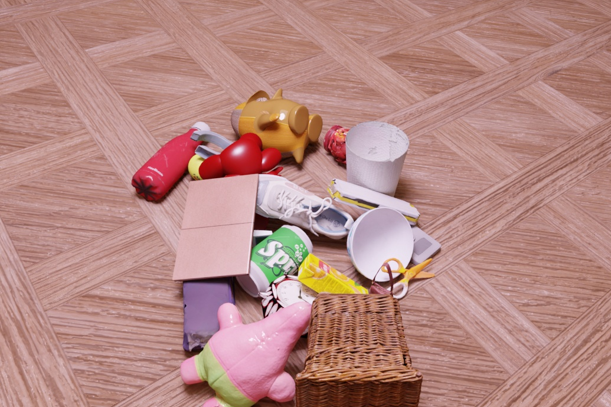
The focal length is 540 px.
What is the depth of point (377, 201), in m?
1.111
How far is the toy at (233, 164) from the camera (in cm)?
114.6
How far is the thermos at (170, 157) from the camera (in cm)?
121.8
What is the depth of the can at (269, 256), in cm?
102.9
